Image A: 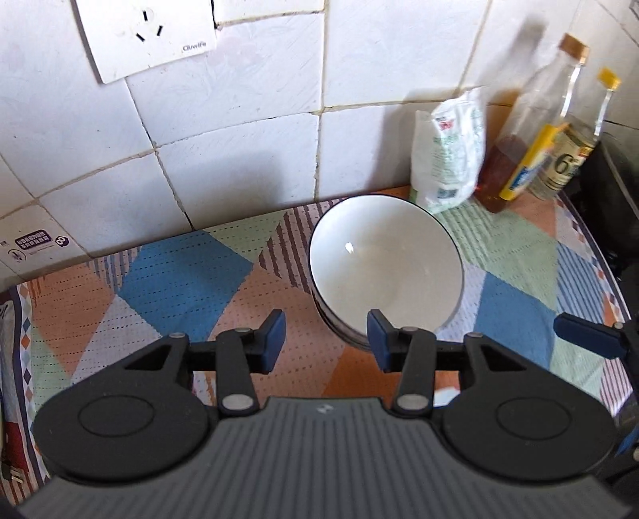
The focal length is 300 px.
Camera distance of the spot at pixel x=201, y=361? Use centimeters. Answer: Approx. 8.8 centimeters
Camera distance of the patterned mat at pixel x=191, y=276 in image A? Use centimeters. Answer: Approx. 29.8 centimeters
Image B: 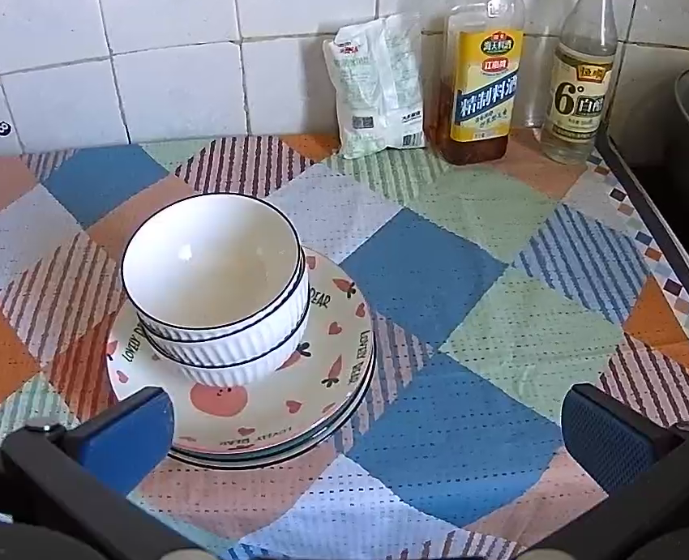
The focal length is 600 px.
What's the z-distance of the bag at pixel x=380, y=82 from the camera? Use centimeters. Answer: Approx. 62.4 centimeters
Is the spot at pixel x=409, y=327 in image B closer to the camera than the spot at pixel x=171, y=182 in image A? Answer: No
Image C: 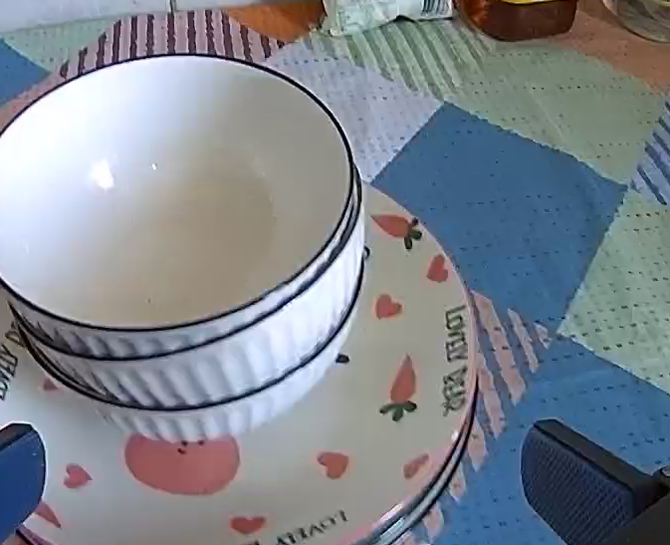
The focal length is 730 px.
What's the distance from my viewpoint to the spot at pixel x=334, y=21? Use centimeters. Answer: Approx. 50.4 centimeters
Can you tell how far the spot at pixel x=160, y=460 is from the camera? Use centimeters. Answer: Approx. 26.6 centimeters
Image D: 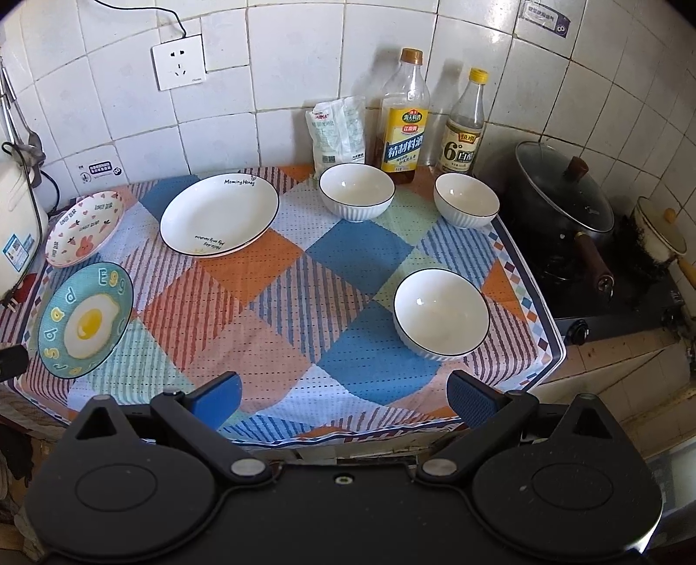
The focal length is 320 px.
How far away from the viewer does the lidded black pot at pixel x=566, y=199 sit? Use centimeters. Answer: Approx. 46.6 centimeters
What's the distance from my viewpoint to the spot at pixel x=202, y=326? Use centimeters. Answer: Approx. 40.2 centimeters
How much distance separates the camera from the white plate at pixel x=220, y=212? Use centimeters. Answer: Approx. 51.9 centimeters
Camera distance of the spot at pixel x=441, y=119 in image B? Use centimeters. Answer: Approx. 67.0 centimeters
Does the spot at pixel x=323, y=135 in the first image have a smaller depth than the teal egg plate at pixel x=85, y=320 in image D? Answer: Yes
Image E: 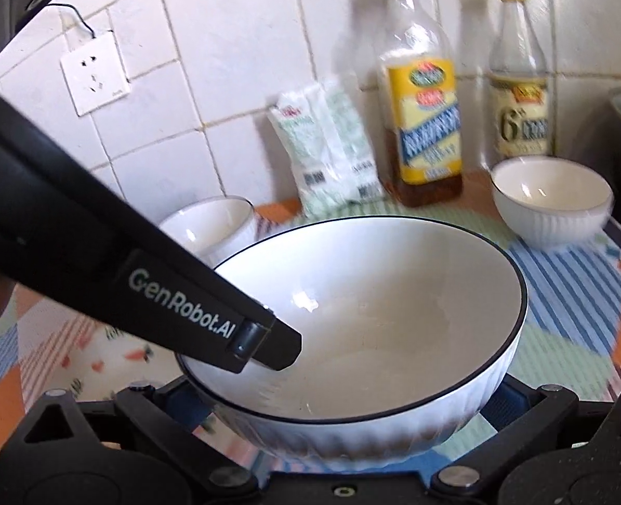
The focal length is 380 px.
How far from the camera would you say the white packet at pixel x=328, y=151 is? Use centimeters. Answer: Approx. 42.0 centimeters
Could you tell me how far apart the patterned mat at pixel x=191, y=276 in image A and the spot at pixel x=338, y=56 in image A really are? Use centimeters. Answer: Approx. 25.6 centimeters
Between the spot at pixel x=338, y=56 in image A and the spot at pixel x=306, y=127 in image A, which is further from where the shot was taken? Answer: The spot at pixel x=306, y=127 in image A
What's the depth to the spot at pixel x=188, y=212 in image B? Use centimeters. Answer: Approx. 42.1 centimeters
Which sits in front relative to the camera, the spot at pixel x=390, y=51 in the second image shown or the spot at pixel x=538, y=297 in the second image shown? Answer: The spot at pixel x=538, y=297 in the second image shown
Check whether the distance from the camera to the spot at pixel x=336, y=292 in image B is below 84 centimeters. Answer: Yes
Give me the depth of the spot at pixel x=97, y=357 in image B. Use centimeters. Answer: Approx. 48.8 centimeters
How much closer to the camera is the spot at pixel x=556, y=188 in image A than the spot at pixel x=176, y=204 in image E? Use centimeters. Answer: 16.1 centimeters
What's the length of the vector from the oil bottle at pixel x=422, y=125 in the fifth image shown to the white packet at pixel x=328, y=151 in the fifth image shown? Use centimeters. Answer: Approx. 10.7 centimeters
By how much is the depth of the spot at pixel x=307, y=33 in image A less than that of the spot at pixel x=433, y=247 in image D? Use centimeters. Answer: 32.8 centimeters
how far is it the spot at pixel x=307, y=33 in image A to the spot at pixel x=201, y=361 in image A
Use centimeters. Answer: Approx. 21.8 centimeters
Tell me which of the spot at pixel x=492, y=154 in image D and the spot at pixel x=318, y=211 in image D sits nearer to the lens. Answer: The spot at pixel x=318, y=211 in image D
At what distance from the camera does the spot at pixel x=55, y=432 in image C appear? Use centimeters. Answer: Approx. 26.8 centimeters
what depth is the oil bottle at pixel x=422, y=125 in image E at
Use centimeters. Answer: Approx. 37.8 centimeters
